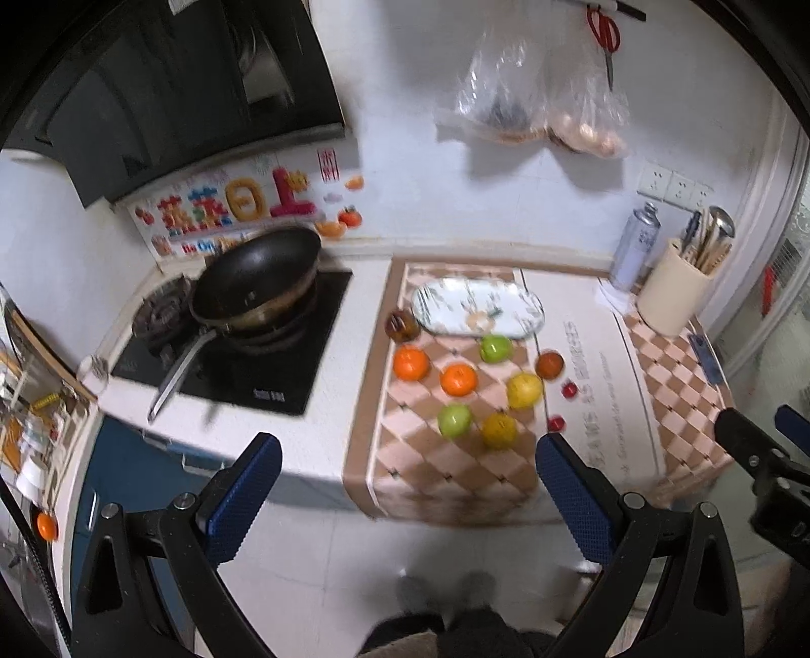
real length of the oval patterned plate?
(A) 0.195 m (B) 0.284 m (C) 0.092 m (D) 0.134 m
B

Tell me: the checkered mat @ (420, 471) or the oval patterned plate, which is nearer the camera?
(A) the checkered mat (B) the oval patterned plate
A

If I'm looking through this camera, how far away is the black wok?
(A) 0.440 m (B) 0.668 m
B

